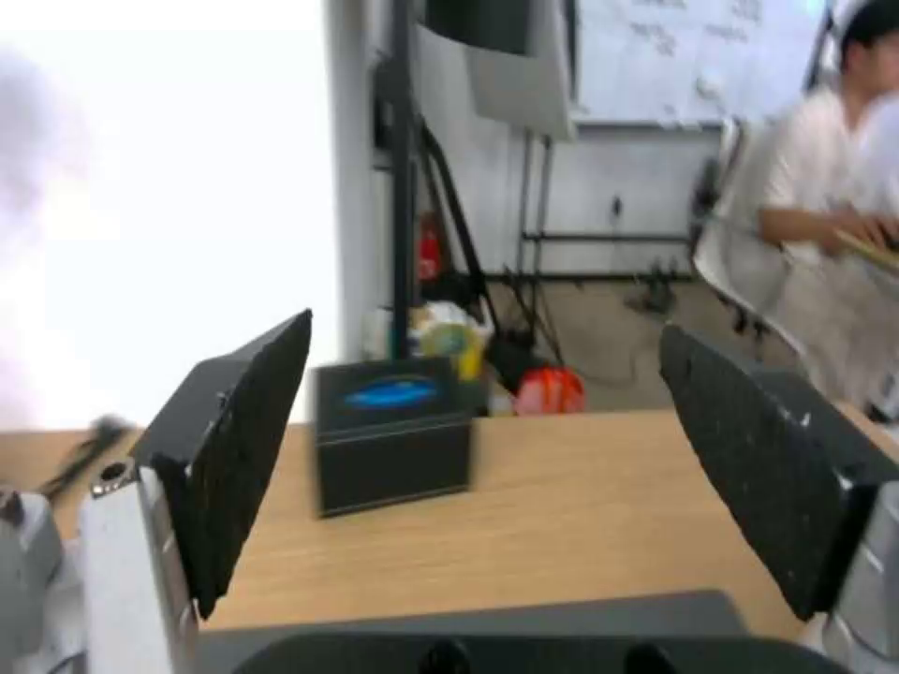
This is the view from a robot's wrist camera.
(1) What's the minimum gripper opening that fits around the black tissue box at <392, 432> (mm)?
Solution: Maybe 193 millimetres.
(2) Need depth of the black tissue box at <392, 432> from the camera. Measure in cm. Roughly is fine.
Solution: 55 centimetres or so.
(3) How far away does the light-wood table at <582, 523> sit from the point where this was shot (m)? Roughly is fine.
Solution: I'd estimate 0.58 metres.
